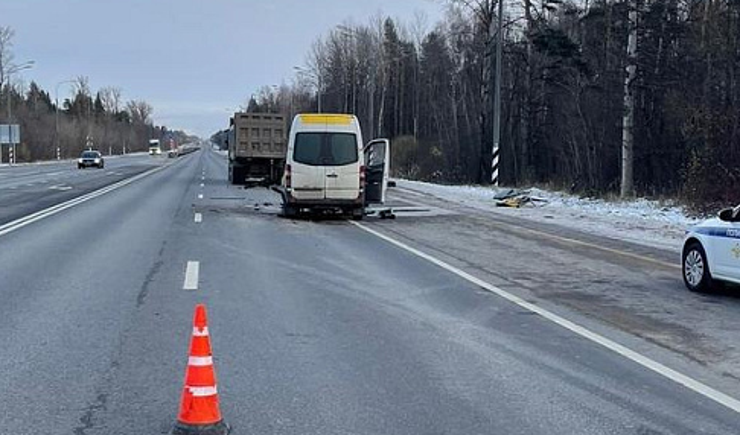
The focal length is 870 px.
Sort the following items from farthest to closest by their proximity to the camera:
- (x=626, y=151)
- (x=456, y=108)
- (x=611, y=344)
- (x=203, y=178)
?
(x=456, y=108), (x=203, y=178), (x=626, y=151), (x=611, y=344)

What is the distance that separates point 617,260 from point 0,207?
1800cm

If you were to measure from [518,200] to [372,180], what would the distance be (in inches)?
303

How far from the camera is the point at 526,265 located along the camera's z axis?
13.8 m

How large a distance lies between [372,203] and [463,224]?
3.08 m

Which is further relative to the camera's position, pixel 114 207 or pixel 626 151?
pixel 626 151

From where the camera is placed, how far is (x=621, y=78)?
31612 millimetres

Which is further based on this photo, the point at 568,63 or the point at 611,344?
the point at 568,63

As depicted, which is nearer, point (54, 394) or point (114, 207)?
point (54, 394)

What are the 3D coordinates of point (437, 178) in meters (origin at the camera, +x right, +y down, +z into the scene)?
(3.96, -2.29, 51.47)

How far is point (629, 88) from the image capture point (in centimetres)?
2997

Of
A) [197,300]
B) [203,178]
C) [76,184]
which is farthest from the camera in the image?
[203,178]

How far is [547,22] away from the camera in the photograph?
44.2 m

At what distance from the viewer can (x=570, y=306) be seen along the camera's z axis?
32.9ft

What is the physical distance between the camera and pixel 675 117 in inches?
1206

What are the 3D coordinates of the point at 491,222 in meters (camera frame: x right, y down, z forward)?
(3.10, 0.13, 22.64)

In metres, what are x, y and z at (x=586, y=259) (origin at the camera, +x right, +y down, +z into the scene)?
(3.61, 0.69, 14.78)

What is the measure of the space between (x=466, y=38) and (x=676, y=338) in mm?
61364

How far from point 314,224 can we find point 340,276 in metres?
9.00

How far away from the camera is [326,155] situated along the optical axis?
2107 centimetres

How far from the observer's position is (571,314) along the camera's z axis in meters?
9.53

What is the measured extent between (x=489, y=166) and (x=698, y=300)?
35.9 metres

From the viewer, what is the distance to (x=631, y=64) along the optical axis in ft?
98.3
